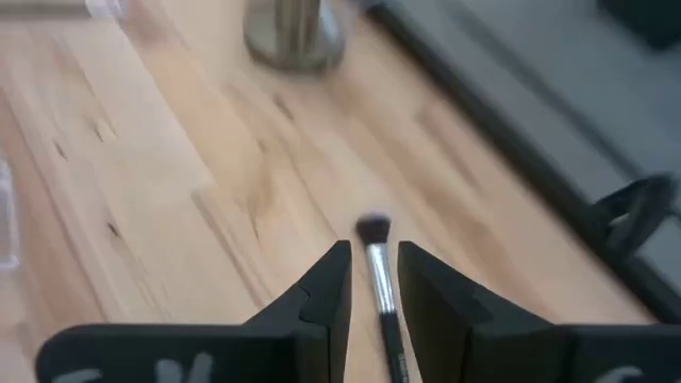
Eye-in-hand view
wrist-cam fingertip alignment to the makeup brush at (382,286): right: 1.8cm, down: 9.0cm
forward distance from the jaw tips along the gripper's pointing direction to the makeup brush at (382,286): 10.8cm
